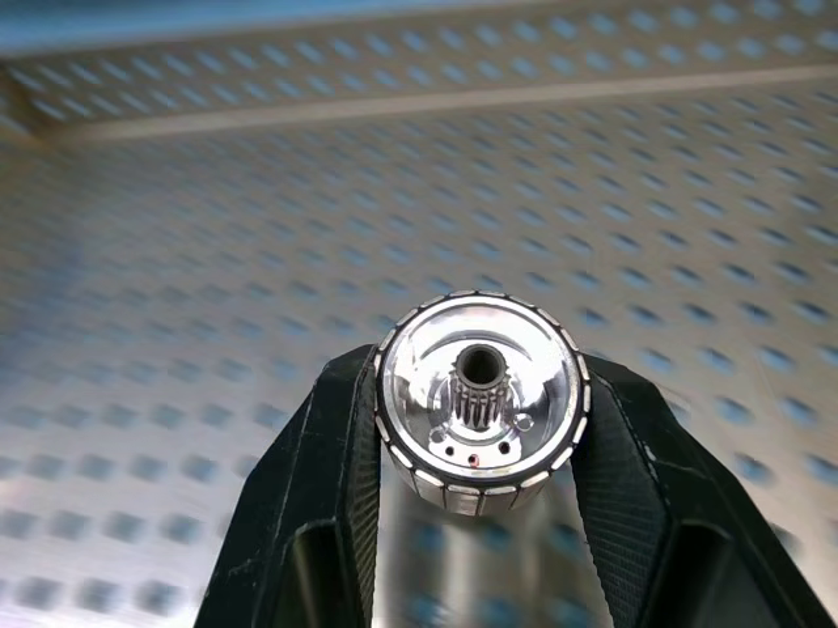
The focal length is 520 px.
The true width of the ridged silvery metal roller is 4 cm.
